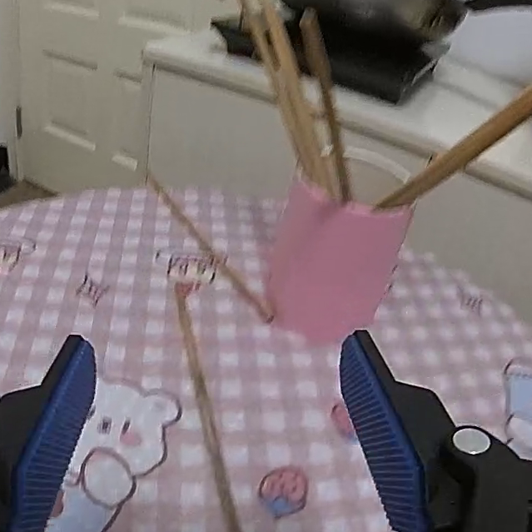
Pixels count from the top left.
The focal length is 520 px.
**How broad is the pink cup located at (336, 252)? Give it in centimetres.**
Around 8.1 cm across.

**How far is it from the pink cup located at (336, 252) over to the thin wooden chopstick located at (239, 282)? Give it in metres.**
I get 0.104 m.

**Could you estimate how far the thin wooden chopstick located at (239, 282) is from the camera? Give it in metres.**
It's 0.387 m away.

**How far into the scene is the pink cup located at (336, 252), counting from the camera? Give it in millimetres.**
Roughly 304 mm from the viewpoint.

